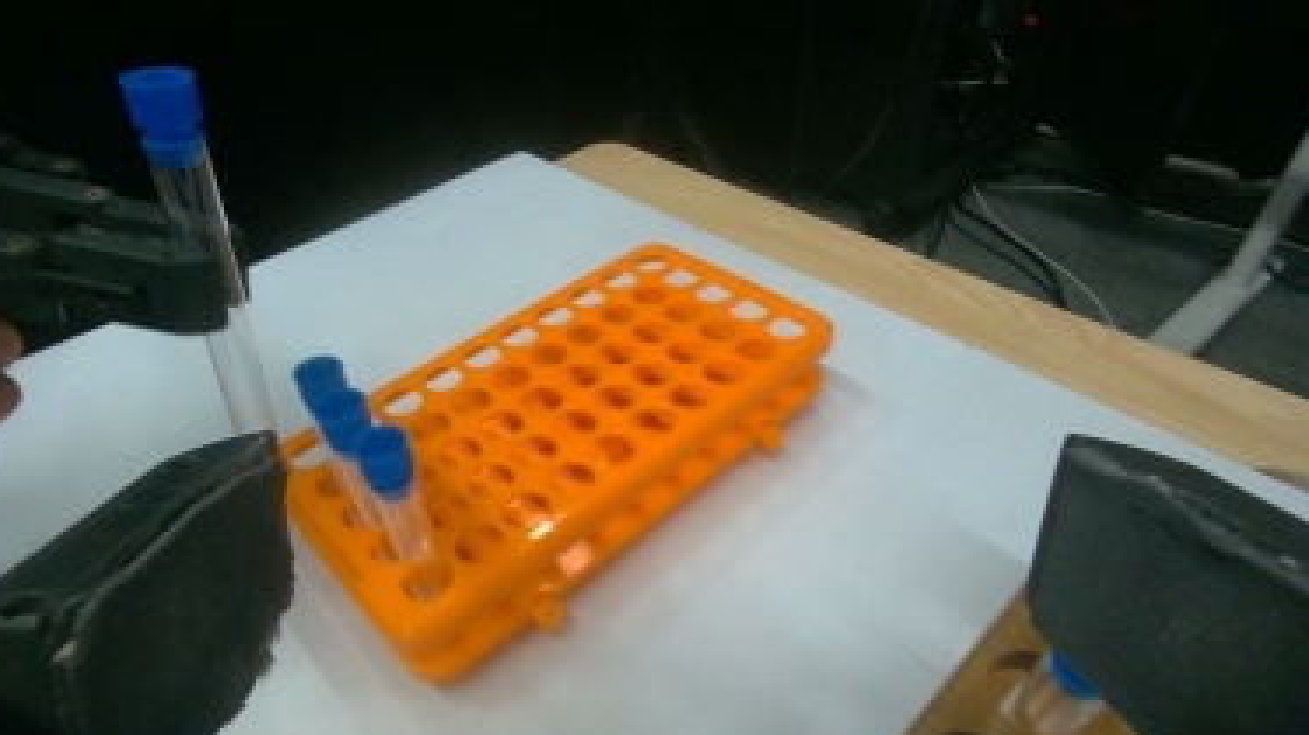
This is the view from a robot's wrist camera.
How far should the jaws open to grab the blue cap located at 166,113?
15 mm
